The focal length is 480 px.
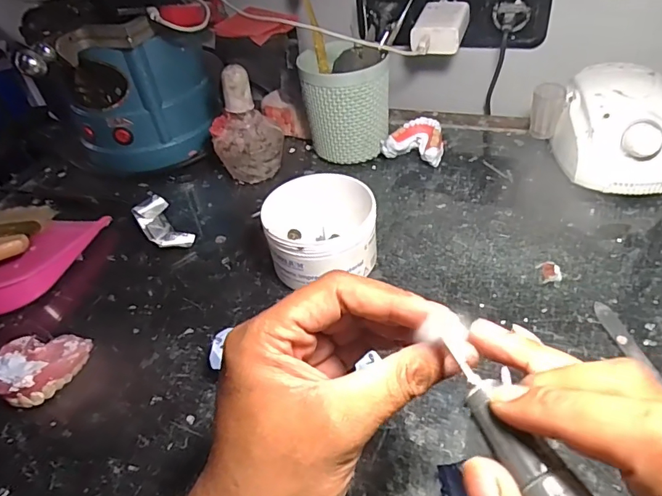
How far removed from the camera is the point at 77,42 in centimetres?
46.7

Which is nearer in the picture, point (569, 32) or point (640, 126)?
point (640, 126)

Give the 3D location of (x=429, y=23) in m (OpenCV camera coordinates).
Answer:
(0.106, -0.241, 0.510)

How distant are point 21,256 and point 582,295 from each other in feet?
1.63

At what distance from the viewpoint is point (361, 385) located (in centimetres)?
19.6

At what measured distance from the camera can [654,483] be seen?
0.12 m

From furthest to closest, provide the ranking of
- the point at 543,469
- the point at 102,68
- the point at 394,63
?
the point at 394,63 > the point at 102,68 > the point at 543,469

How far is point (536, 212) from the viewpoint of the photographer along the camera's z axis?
1.476 ft

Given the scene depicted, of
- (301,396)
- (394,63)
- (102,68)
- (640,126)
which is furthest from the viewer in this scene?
(394,63)

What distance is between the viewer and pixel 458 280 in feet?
1.30

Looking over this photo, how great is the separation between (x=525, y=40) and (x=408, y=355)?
1.582ft

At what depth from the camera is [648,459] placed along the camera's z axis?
119 millimetres

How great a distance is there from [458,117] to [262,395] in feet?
1.66

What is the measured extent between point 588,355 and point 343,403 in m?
0.22

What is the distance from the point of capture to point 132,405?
339mm

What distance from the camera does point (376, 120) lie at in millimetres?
513

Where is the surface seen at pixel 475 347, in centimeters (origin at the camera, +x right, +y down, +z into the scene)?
(6.0, 4.2, 20.1)

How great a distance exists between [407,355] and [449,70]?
0.49 m

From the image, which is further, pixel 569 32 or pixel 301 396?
pixel 569 32

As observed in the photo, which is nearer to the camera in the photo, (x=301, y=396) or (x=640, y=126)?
(x=301, y=396)

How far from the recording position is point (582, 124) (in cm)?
45.1

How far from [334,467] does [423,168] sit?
39.4 cm

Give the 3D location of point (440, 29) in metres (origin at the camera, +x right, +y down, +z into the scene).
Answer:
(0.115, -0.229, 0.499)
